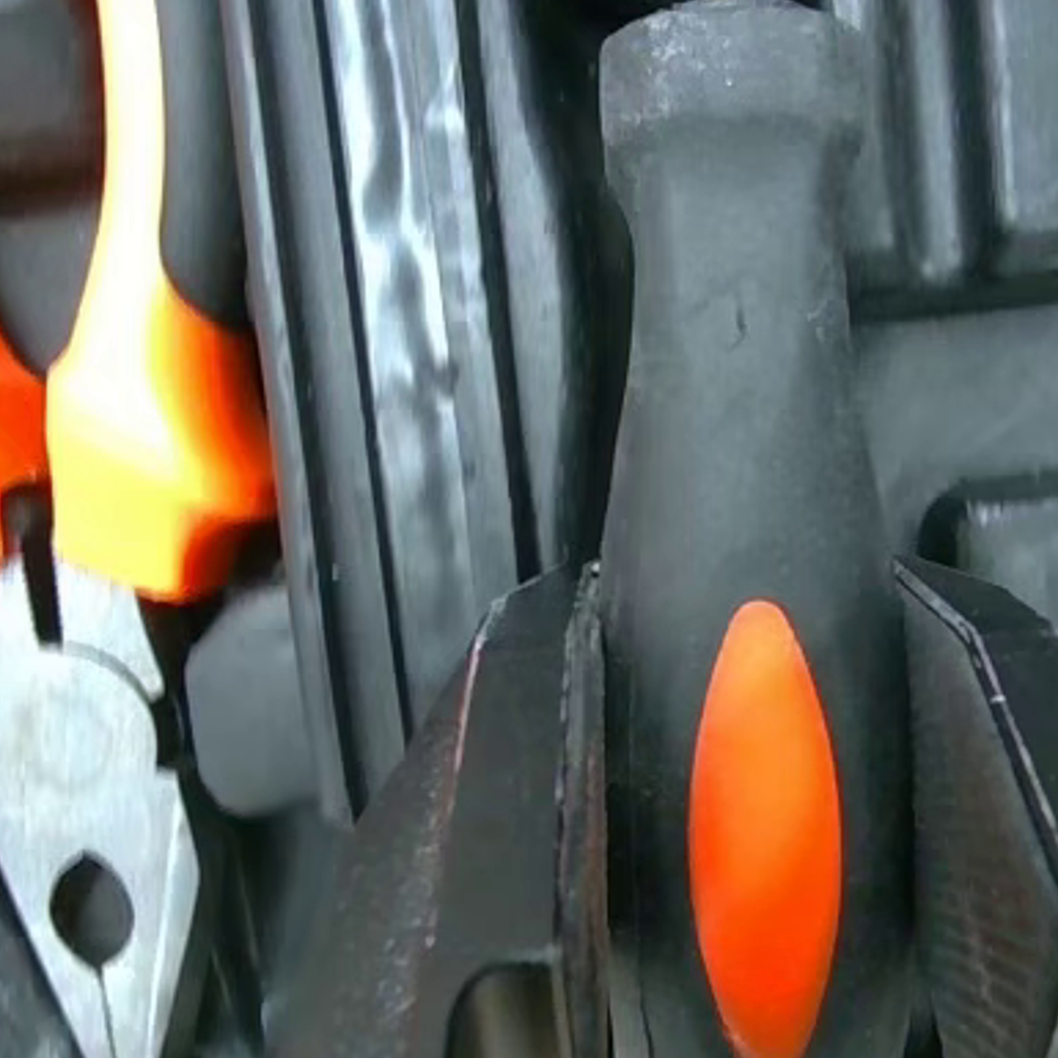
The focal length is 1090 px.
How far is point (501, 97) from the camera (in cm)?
10.0
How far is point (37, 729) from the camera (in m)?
0.121
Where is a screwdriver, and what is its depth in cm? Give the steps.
Pixel: (751, 710)
Edge pixels: (602, 544), (879, 538)
Apparent size = √((879 − 602)² + (544 − 538)²) = 277 px
Real size ≈ 2.2 cm
Distance from the camera = focal length × real size / apparent size = 1090 × 2.2 / 277 = 8.7 cm
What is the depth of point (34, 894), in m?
0.123
